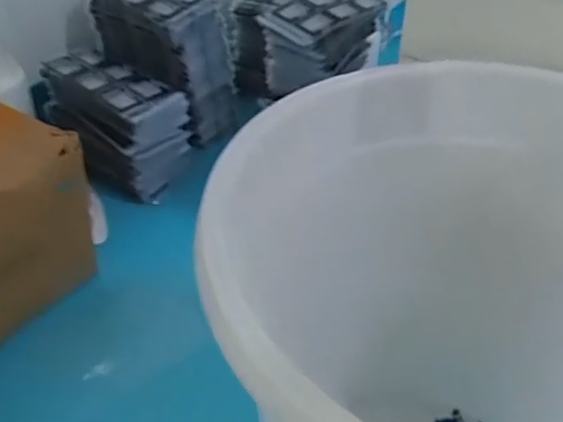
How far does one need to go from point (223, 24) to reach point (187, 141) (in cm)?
34.5

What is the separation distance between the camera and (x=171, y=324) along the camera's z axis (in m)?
1.257

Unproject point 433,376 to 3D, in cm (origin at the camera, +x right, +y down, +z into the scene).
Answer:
(22.9, 24.9, 94.1)

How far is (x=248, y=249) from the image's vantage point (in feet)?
2.230

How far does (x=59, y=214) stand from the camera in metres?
1.065

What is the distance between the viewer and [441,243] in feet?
2.714

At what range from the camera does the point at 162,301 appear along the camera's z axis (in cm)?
127.0

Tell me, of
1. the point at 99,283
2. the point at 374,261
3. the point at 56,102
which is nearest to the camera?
the point at 374,261

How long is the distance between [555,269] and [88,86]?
39.01 inches

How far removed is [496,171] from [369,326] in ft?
0.889

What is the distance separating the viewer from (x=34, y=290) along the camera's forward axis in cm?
110.3

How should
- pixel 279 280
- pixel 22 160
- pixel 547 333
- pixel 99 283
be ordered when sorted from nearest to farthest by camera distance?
1. pixel 279 280
2. pixel 547 333
3. pixel 22 160
4. pixel 99 283

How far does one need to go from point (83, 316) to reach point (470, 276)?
70.2 centimetres

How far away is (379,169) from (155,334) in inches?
26.42

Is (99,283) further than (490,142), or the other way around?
(99,283)

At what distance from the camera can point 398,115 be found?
72.0 cm

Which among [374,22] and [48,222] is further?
[374,22]

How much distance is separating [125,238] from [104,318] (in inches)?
7.84

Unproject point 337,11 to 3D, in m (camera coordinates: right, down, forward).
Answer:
(0.131, -0.465, 1.459)

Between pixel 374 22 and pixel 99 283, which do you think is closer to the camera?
pixel 99 283

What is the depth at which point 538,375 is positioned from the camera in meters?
0.924

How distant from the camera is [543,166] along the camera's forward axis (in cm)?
79.2

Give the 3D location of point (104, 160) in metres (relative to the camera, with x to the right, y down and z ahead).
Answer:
(-0.406, -0.116, 1.430)
